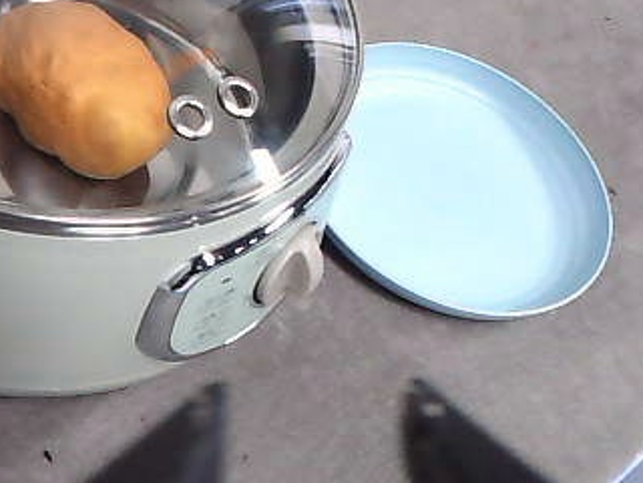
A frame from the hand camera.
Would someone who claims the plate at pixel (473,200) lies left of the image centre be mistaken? yes
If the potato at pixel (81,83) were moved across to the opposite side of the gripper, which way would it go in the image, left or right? right
